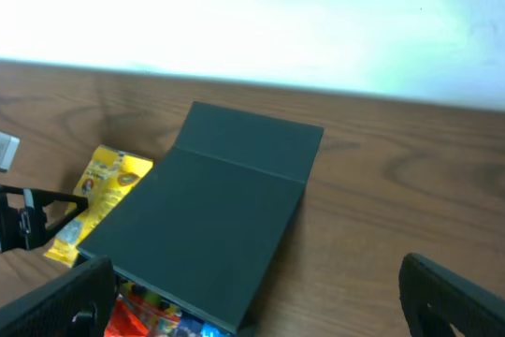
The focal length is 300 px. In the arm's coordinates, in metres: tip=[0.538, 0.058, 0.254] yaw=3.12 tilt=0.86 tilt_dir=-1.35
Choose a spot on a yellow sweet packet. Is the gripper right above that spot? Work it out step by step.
Yellow sweet packet: at (117, 168)
Spot straight below the gripper: (318, 291)
Error right in the image: about -0.267 m
Error up in the image: about 0.159 m
Image right, in the arm's axes = (cos(yaw), sin(yaw)) = (cos(3.12), sin(3.12)) = (-1.000, 0.022)
Image up, in the arm's axes = (-sin(yaw), cos(yaw)) = (-0.022, -1.000)
Move = error right * image right + error up * image up = -0.267 * (-1.000, 0.022) + 0.159 * (-0.022, -1.000) = (0.264, -0.165) m
Goal = tip + move = (0.538, 0.058) + (0.264, -0.165) = (0.802, -0.107) m
Length of the move = sqrt(0.264^2 + (-0.165)^2) = 0.311 m
Lined up (within 0.02 m)? 0.311 >= 0.02, so no
